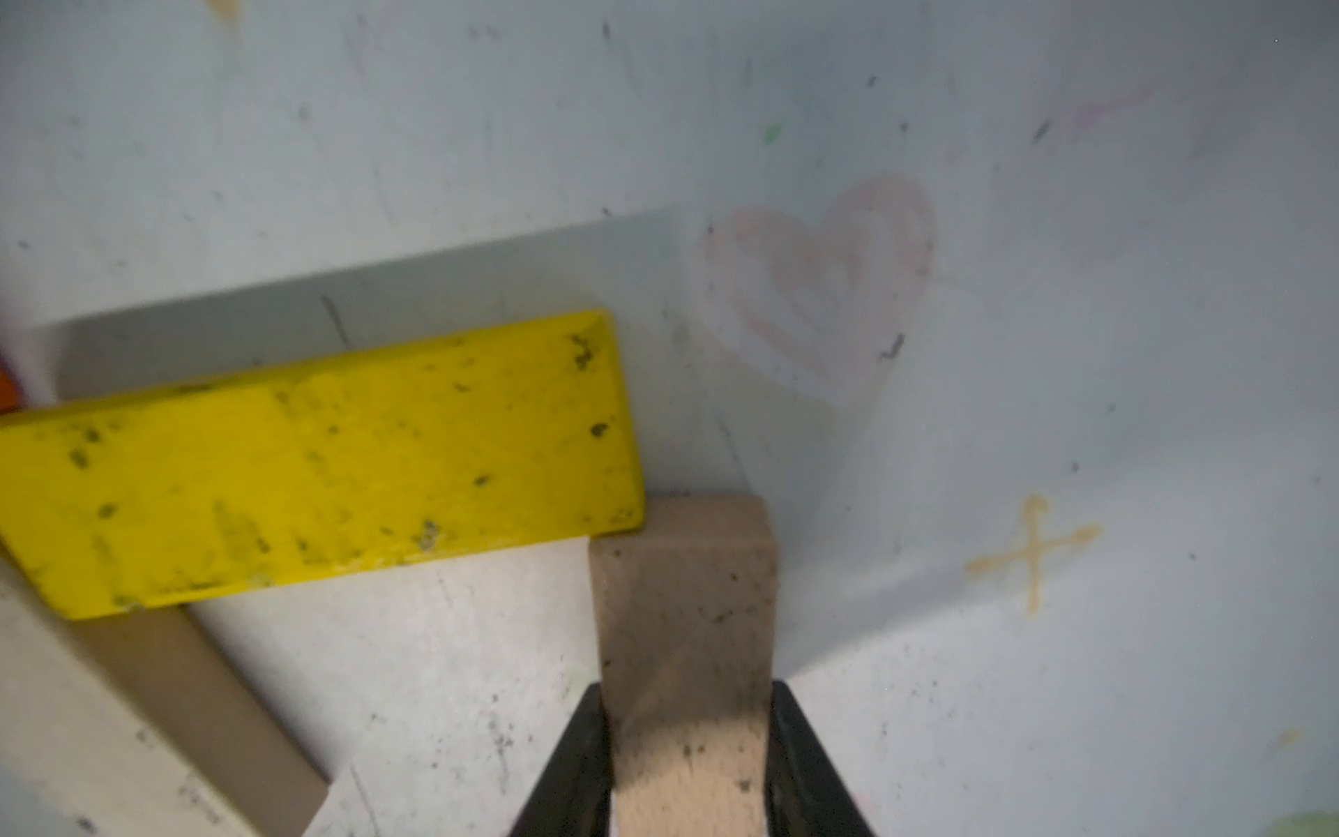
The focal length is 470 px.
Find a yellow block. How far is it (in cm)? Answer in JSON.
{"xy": [448, 446], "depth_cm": 6.7}
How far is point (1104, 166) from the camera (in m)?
0.07
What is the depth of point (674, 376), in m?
0.08
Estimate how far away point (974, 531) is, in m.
0.09
